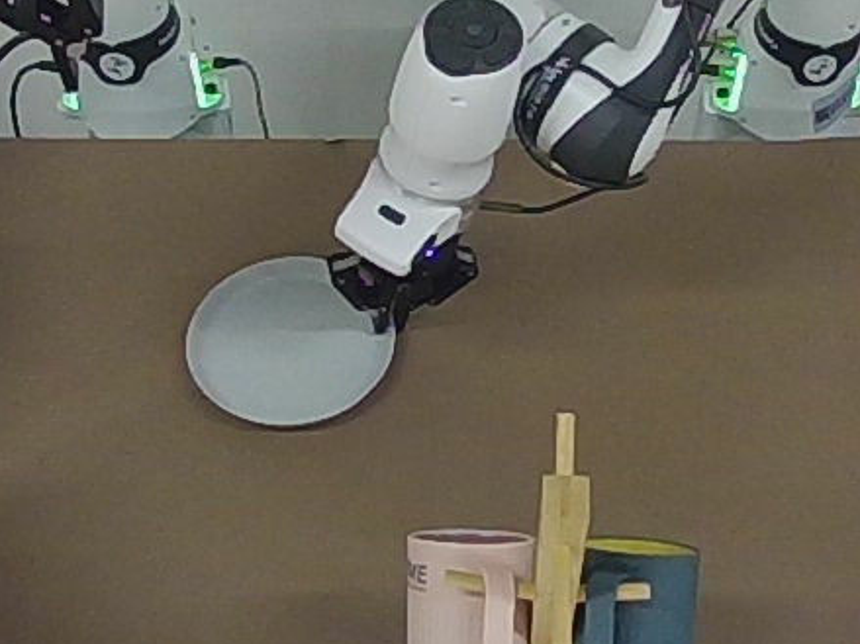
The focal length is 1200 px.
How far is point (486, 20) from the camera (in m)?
0.820
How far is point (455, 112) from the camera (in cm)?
82.5
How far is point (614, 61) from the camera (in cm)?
87.4
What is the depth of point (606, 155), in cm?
87.6
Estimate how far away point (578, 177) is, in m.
0.899
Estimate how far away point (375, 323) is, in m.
1.093
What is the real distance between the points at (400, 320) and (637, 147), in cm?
30.9
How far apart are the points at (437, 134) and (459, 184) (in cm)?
6.1
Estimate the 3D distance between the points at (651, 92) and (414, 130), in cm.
17.3
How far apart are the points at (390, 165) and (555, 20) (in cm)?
16.2
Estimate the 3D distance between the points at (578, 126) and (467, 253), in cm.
21.4
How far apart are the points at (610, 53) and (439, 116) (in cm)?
14.6
